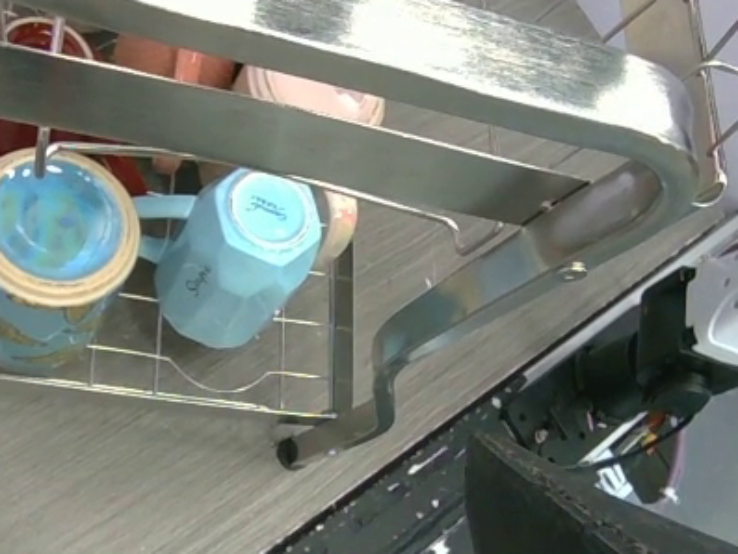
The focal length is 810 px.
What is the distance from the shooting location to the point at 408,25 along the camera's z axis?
0.499 feet

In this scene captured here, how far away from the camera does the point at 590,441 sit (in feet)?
2.199

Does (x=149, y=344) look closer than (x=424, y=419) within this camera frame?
Yes

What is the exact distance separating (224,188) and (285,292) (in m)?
0.071

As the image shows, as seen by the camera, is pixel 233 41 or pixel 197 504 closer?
pixel 233 41

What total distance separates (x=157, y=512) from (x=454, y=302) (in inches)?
12.00

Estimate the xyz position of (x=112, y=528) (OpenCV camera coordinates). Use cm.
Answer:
(-16.2, 15.9, 47.9)

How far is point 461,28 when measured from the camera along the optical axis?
158 mm

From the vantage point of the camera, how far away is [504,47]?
16.2 cm

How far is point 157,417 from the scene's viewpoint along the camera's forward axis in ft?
1.705

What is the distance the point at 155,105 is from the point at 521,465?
118mm

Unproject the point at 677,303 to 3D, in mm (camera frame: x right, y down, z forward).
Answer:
(206, 20, 584)

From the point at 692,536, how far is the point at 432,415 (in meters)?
0.528

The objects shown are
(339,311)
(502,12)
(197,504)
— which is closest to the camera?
(197,504)

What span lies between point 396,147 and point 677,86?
0.063 metres

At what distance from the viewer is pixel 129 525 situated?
1.592ft

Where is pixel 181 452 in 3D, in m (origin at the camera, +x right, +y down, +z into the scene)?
(-0.126, 0.117, 0.518)

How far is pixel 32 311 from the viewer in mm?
360

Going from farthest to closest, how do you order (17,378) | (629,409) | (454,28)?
1. (629,409)
2. (17,378)
3. (454,28)

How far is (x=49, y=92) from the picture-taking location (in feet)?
0.585

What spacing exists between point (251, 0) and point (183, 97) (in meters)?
0.053

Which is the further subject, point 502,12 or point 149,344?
point 502,12

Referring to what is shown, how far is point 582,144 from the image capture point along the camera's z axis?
17.4 cm
